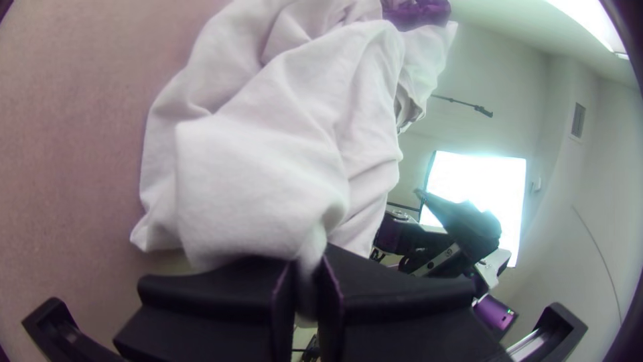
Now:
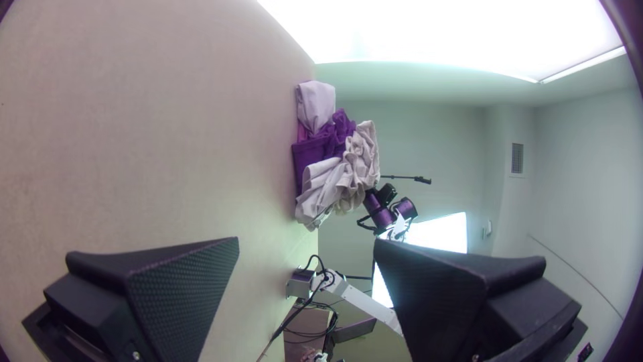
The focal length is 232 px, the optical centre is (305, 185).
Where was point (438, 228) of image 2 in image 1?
[499, 169]
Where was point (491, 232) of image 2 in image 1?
[540, 189]
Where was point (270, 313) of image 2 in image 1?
hidden
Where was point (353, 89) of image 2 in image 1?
out of view
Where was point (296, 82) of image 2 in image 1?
out of view
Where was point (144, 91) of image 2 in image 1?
out of view
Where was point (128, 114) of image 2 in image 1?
out of view
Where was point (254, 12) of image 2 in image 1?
out of view
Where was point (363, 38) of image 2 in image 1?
out of view
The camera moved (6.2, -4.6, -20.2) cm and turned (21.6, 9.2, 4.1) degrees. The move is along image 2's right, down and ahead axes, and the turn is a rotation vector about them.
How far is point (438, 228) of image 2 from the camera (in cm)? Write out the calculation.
Same point in image 1: (499, 169)
Lens distortion: too large to triangulate
Depth by eye ≈ 124.5 cm
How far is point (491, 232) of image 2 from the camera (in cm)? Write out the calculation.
Same point in image 1: (540, 189)
Lens distortion: too large to triangulate
Depth by eye ≈ 148.3 cm
